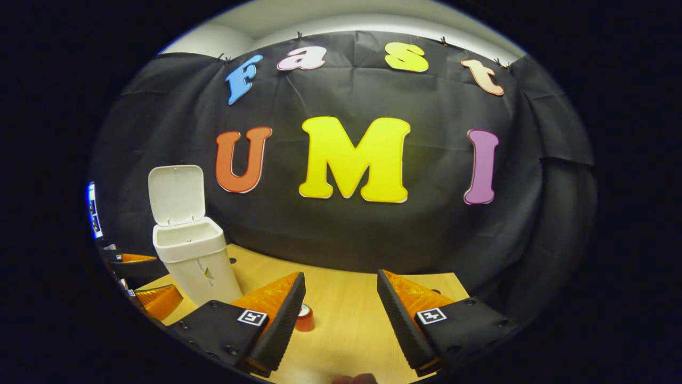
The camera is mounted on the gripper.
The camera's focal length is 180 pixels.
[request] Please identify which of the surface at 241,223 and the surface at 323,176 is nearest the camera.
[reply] the surface at 323,176
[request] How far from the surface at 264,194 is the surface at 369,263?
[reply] 49.4cm
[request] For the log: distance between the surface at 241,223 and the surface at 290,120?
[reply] 50.9cm
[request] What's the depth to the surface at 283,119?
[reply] 54.5cm
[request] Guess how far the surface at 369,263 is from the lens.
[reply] 60.3cm
